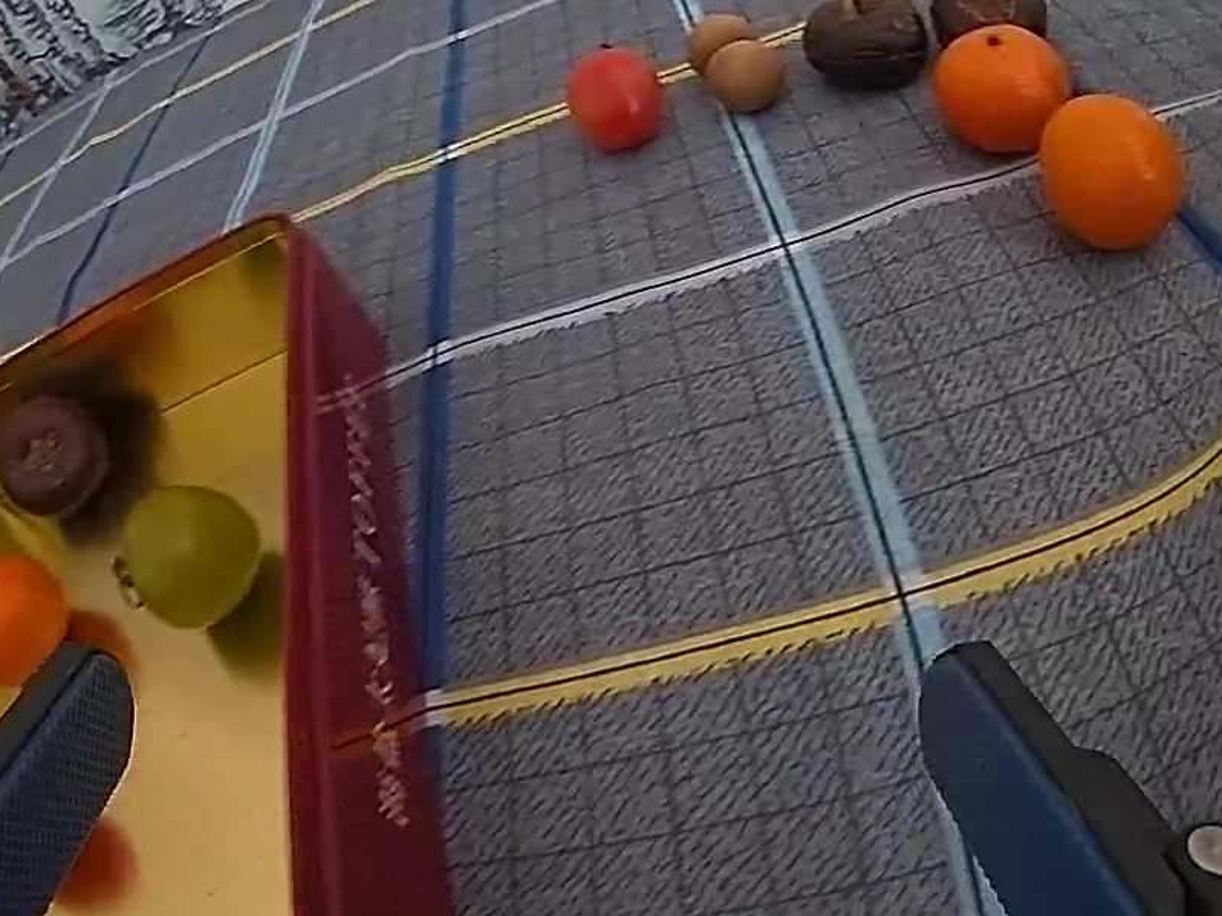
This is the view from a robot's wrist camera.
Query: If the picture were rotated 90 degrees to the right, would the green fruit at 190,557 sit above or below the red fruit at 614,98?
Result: above
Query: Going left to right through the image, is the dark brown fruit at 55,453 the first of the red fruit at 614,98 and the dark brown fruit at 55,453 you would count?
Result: yes
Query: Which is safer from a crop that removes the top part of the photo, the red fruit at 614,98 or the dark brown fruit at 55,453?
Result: the dark brown fruit
